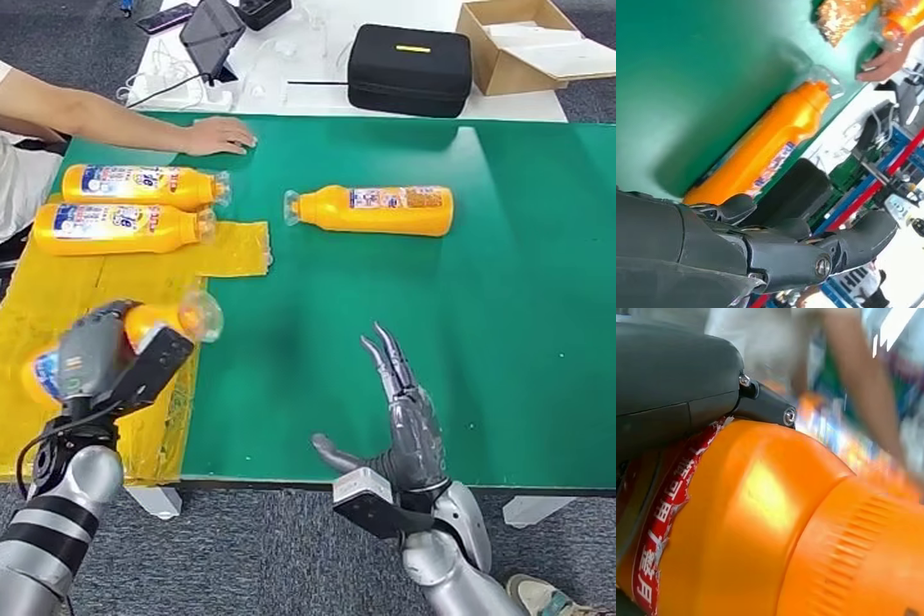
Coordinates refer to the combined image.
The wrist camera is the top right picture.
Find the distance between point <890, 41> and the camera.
It's 597 mm away.

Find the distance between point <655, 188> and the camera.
It's 513 mm away.

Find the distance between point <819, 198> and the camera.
It's 950 mm away.

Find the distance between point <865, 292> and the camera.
It's 3373 mm away.

